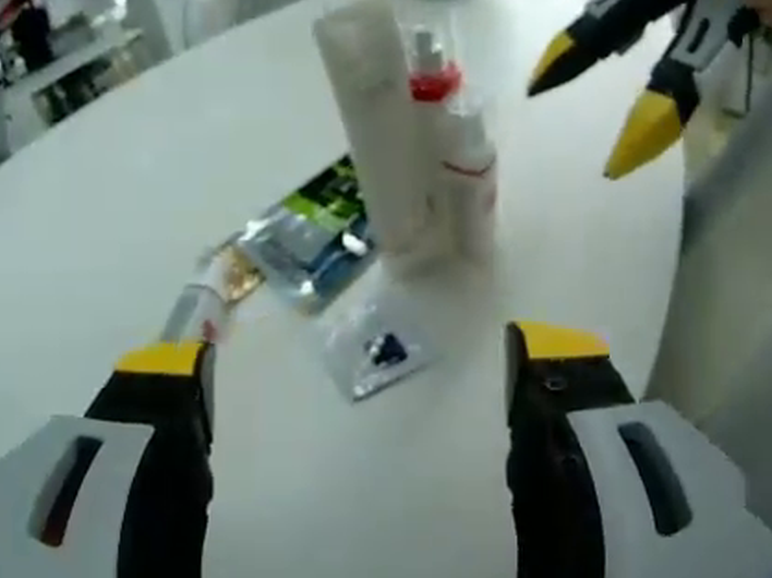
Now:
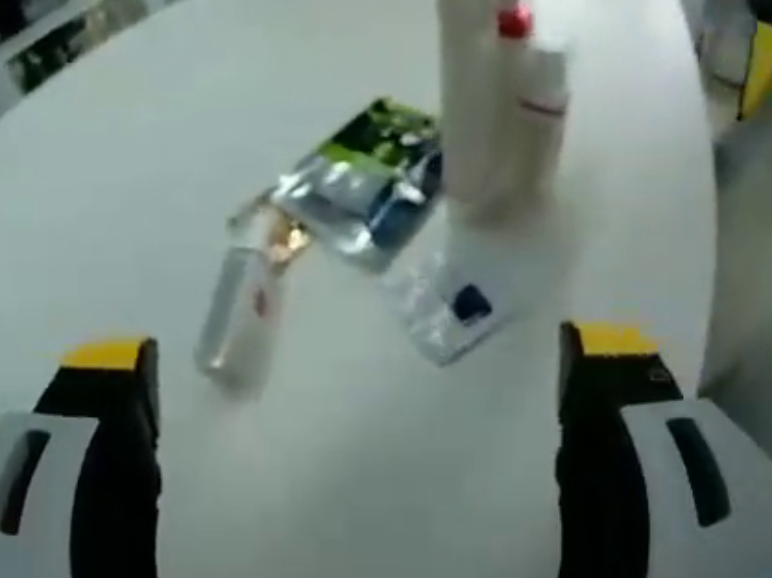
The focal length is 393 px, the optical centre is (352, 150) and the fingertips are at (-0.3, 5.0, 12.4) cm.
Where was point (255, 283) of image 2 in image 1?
[204, 317]
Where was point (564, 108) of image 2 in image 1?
[487, 166]
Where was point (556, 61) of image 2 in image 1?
[473, 123]
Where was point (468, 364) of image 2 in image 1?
[378, 405]
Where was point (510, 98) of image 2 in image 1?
[432, 159]
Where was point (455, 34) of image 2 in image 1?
[357, 101]
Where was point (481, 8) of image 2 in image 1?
[388, 76]
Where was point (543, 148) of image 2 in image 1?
[469, 206]
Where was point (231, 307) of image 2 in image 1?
[180, 333]
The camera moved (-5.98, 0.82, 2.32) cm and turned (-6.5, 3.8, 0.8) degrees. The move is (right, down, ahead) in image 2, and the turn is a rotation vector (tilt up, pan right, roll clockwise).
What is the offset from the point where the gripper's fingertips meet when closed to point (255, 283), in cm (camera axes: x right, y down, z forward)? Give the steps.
Same point in image 1: (204, 317)
Lens distortion: too large to triangulate
Depth ≈ 22.4 cm
Right of the camera ≈ -5.9 cm
Down from the camera ≈ 8.1 cm
Offset = (right, down, depth) − fingertips = (-5.9, 8.1, 22.4) − (-0.3, 5.0, 12.4) = (-5.6, 3.1, 10.0) cm
Would the fingertips close on that exact spot? no
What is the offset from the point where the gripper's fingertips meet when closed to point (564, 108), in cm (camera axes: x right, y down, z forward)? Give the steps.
Same point in image 1: (487, 166)
Lens distortion: too large to triangulate
Depth ≈ 20.4 cm
Right of the camera ≈ 12.3 cm
Down from the camera ≈ -2.4 cm
Offset = (right, down, depth) − fingertips = (12.3, -2.4, 20.4) − (-0.3, 5.0, 12.4) = (12.6, -7.4, 8.0) cm
Would the fingertips close on that exact spot? no
